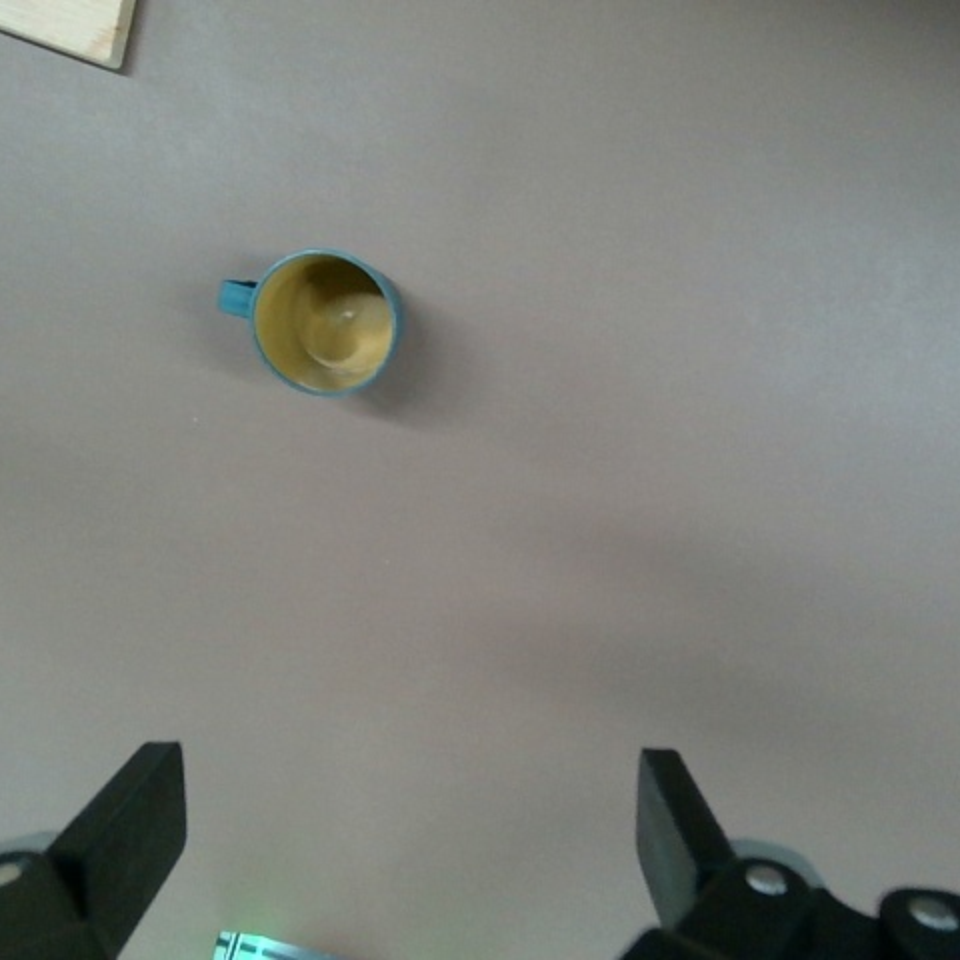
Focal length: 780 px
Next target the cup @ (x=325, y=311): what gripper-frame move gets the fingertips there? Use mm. left 84, up 134, forward 383
